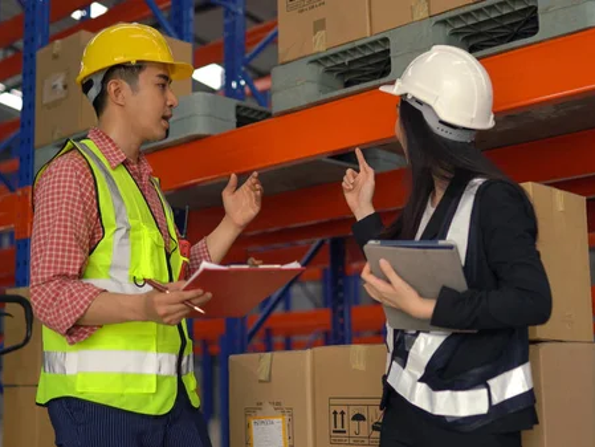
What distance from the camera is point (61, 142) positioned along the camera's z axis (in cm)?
430

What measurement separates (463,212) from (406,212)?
0.21 meters

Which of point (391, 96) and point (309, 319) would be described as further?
point (309, 319)

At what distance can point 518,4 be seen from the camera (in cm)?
263

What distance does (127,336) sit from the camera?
230 cm

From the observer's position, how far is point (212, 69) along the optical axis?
14.3 m

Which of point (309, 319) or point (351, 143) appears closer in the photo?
point (351, 143)

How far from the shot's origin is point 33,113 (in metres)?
4.48

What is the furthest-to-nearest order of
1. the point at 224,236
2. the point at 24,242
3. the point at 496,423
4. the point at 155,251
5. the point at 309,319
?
the point at 309,319 → the point at 24,242 → the point at 224,236 → the point at 155,251 → the point at 496,423

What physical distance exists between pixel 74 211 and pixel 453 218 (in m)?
0.99

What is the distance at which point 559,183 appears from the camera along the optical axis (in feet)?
14.2

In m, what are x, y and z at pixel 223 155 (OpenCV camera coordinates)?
(-0.31, -0.28, 3.50)

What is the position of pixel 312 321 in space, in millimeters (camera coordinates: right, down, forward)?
(180, 1213, 10453)

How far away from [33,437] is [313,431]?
151 cm

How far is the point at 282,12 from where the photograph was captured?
131 inches

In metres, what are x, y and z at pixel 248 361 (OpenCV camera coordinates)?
(-0.18, 0.52, 3.16)

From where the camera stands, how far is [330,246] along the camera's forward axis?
242 inches

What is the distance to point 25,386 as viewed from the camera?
153 inches

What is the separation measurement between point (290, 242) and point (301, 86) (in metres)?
2.87

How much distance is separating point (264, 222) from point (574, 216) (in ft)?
7.75

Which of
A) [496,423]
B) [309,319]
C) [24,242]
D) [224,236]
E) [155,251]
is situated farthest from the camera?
[309,319]

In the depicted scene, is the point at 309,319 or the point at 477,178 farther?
the point at 309,319

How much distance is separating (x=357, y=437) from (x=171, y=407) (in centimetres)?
78
